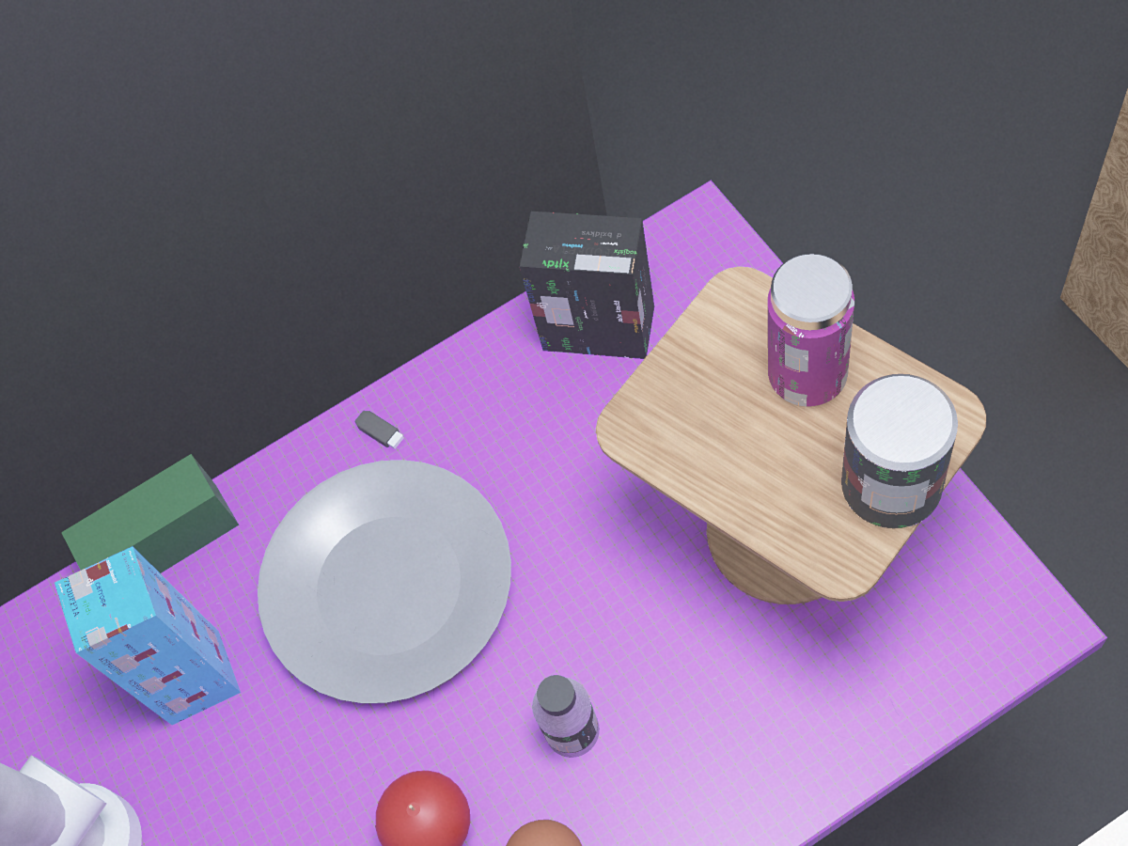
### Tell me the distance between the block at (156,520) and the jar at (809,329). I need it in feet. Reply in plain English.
It comes to 2.1ft.

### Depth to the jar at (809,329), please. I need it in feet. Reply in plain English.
About 3.4ft.

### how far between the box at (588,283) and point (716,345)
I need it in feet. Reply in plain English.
It's about 0.6ft.

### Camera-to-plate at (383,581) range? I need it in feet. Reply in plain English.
The camera is 4.5ft from the plate at (383,581).

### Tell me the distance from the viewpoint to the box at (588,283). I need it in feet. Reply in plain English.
Its depth is about 4.4ft.

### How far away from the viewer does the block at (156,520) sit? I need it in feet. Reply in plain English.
4.4ft from the camera.

